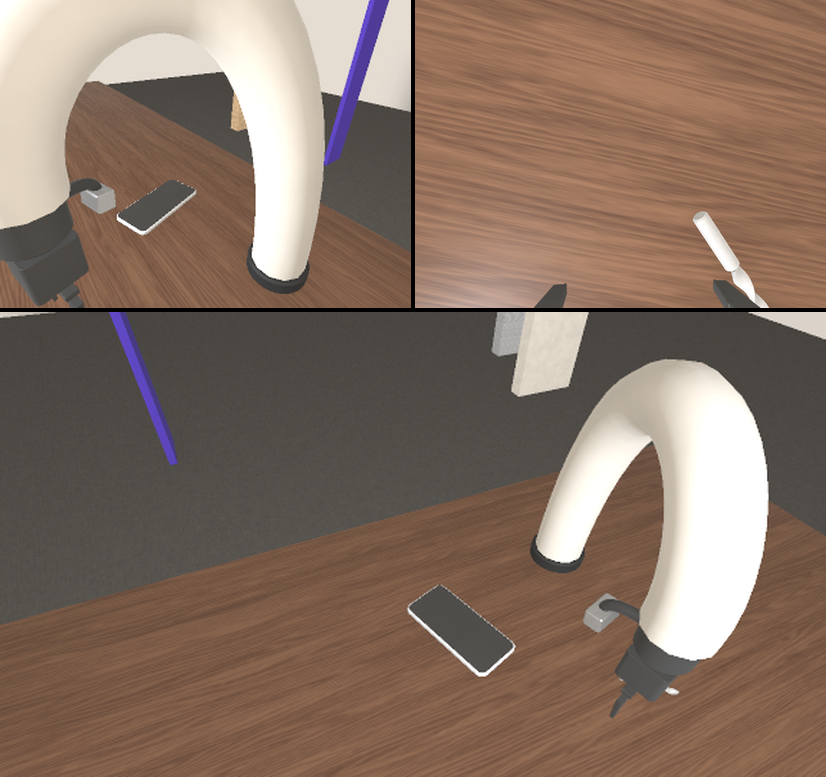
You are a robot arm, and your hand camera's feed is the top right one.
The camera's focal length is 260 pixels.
The estimated depth of the surface at (x=740, y=239) from the camera is 0.14 m.
The depth of the surface at (x=542, y=172) is 0.13 m.
The distance between the lens and the surface at (x=745, y=54) is 0.13 m.
The distance separating the surface at (x=542, y=172) and the surface at (x=745, y=54) is roughly 0.12 m.
